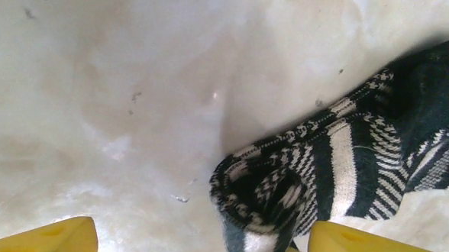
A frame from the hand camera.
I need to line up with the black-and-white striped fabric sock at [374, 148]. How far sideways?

78 millimetres to the right.

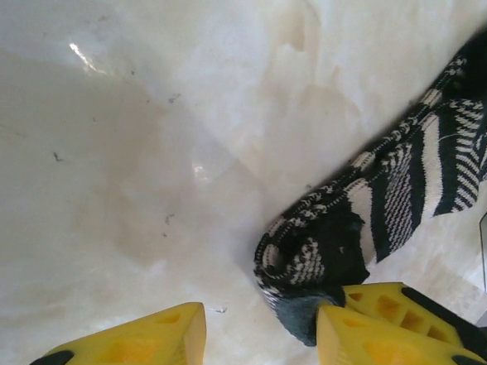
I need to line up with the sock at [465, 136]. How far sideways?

93 millimetres to the right.

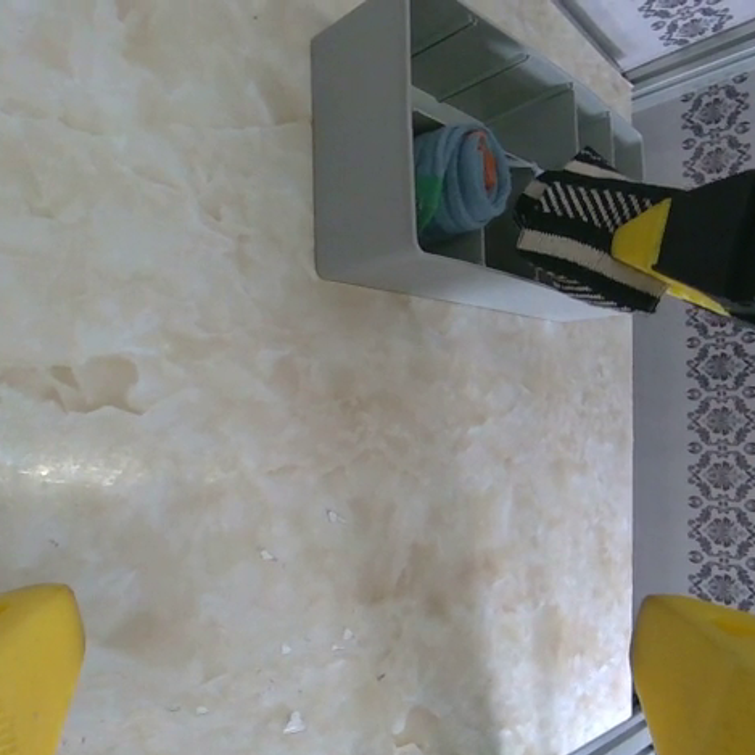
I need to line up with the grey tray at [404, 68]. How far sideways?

23 millimetres to the right.

